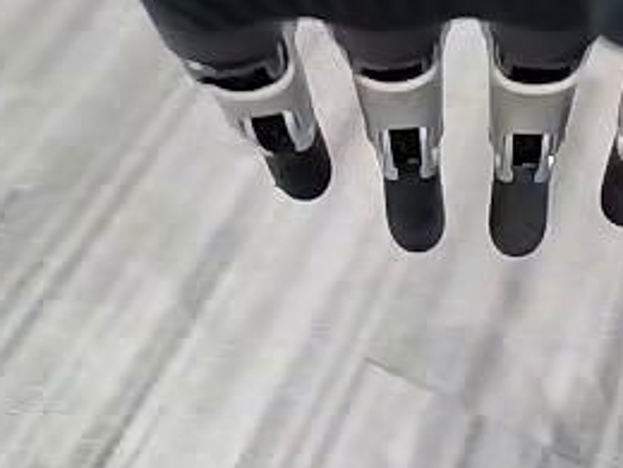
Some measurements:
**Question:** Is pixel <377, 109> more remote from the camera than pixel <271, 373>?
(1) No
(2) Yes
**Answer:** 1

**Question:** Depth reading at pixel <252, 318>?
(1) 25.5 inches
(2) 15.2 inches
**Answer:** 1

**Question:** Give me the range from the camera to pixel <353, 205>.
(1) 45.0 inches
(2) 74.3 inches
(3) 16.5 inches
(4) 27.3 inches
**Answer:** 4

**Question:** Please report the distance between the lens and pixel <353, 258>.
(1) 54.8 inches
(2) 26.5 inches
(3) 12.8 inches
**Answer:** 2

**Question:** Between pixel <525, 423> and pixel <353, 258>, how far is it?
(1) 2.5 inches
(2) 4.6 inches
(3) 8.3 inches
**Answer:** 3

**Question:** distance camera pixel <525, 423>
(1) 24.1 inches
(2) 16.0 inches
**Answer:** 1

